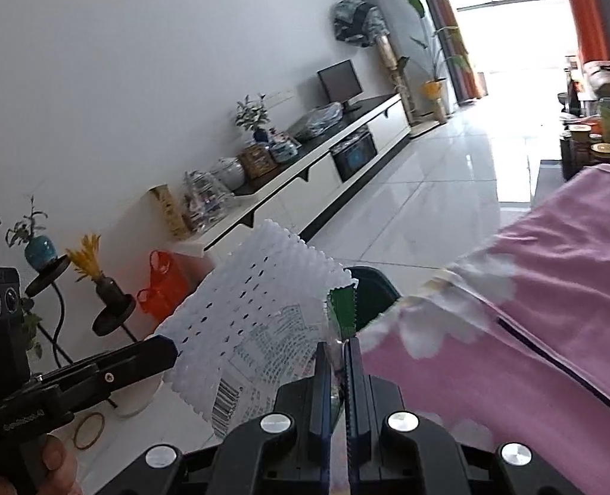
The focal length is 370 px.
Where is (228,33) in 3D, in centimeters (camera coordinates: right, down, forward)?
(-54.6, -146.2, 215.8)

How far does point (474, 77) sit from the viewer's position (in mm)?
3164

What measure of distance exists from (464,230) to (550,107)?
205.4 cm

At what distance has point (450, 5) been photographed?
2.834 metres

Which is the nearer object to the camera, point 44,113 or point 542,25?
point 44,113

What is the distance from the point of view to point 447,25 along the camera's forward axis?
9.726 ft

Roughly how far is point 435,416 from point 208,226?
1.793 metres

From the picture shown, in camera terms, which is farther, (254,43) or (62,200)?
(254,43)

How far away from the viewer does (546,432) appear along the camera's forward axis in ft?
0.459

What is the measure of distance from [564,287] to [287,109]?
2.609 meters

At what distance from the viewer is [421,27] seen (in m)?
2.865

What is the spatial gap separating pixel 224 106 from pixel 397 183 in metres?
1.256

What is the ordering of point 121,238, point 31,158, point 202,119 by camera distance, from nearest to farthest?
point 31,158 < point 121,238 < point 202,119

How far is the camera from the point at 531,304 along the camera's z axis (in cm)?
21.2

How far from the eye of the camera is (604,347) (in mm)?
158

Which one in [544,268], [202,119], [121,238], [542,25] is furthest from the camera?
[542,25]

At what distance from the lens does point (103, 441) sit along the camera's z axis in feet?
4.422

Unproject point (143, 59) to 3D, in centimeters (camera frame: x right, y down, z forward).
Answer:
(-96.8, -111.0, 179.9)

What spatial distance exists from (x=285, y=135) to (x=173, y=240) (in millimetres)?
1051

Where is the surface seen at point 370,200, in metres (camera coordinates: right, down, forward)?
(0.422, -0.304, 2.327)

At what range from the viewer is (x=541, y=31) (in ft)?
8.427

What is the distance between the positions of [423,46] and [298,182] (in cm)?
206.8

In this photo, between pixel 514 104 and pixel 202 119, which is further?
pixel 514 104
